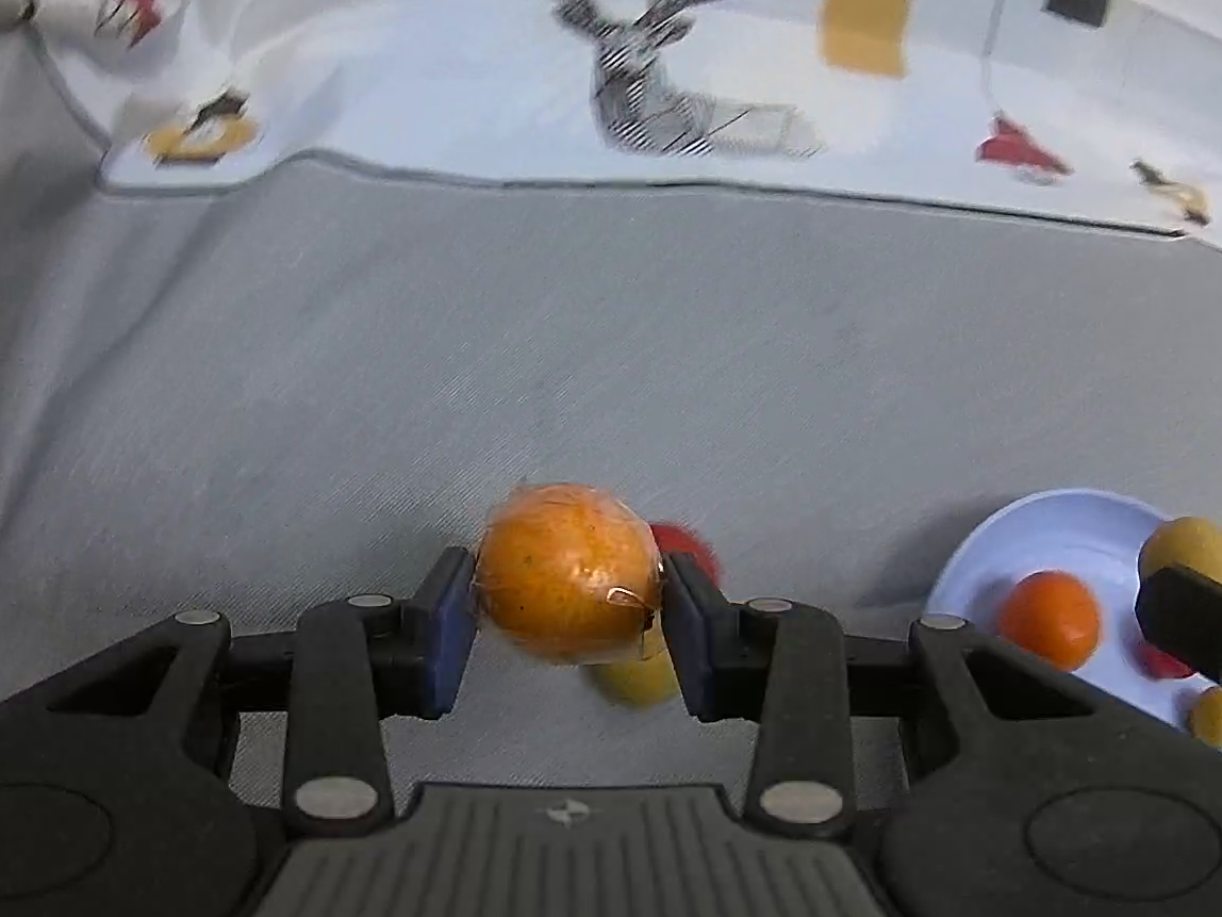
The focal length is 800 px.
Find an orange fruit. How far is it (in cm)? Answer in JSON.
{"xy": [566, 587], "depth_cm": 14.0}
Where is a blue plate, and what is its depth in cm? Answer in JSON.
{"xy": [1059, 534], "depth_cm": 26.8}
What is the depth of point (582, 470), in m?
0.275
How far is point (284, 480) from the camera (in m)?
0.254
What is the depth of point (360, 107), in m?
0.361
